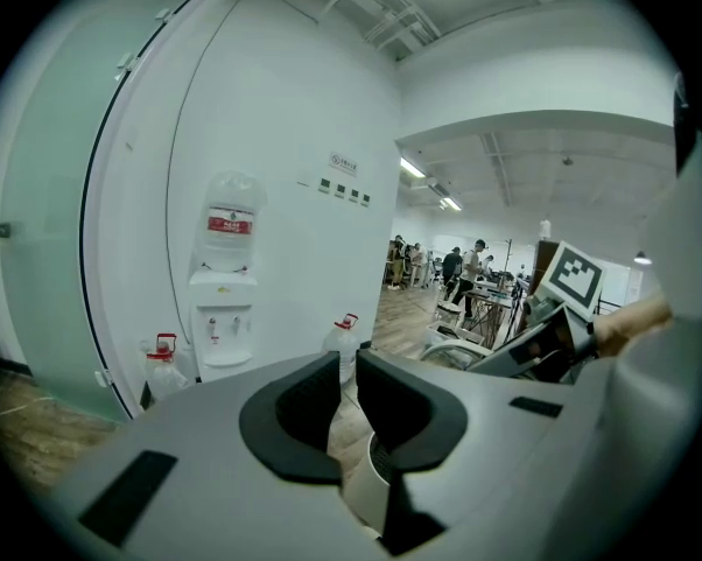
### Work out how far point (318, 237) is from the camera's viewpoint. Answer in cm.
The distance between the lens and point (318, 237) is 115 cm.

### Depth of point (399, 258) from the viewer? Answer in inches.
Measured from the camera, point (399, 258) is 187 in away.

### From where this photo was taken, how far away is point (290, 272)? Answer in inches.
The depth of point (290, 272) is 43 in.

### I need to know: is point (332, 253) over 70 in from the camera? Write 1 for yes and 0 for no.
0

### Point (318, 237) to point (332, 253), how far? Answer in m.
The straight-line distance between point (318, 237) and point (332, 253) is 0.16 m.

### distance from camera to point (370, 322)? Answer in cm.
The camera sees point (370, 322) at a depth of 174 cm.

